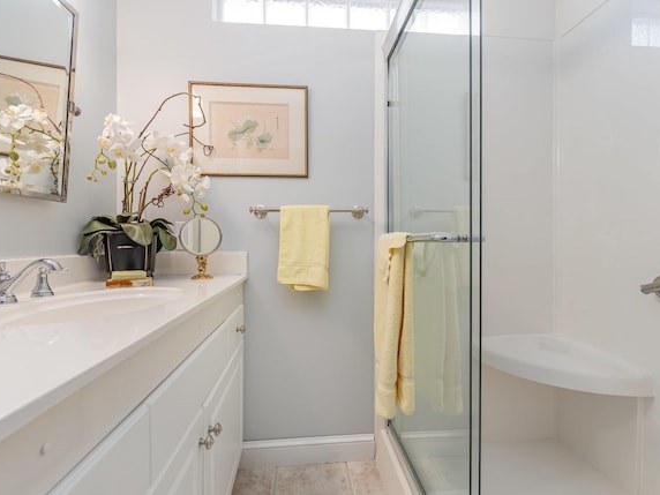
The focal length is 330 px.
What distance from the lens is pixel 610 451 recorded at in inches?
47.1

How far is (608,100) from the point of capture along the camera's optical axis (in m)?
1.24

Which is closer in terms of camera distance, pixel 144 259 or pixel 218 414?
pixel 218 414

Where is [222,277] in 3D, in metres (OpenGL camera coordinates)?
(-0.43, -0.12, -1.31)

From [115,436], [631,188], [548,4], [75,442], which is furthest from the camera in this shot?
[548,4]

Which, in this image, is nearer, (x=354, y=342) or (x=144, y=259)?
(x=144, y=259)

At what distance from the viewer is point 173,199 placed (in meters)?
1.42

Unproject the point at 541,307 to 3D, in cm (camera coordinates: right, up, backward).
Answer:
(96, -27, -146)

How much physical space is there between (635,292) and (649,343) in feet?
0.57

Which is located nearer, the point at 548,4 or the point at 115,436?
the point at 115,436

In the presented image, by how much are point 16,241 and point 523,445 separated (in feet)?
6.46

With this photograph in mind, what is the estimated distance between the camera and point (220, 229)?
4.68 ft

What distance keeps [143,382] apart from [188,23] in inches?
59.3

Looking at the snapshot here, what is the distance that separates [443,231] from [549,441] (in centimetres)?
127

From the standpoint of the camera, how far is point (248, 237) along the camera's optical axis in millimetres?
1441

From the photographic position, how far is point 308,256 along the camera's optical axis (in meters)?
1.36

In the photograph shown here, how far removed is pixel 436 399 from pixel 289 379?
756 millimetres

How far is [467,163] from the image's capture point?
2.42ft

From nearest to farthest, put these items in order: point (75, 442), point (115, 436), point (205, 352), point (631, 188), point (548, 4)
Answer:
point (75, 442) → point (115, 436) → point (205, 352) → point (631, 188) → point (548, 4)

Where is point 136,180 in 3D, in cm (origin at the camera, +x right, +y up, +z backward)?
(-78, 27, -133)

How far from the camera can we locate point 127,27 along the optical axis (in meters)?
1.39

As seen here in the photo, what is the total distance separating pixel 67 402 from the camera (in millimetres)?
350

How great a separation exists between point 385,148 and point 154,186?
40.2 inches
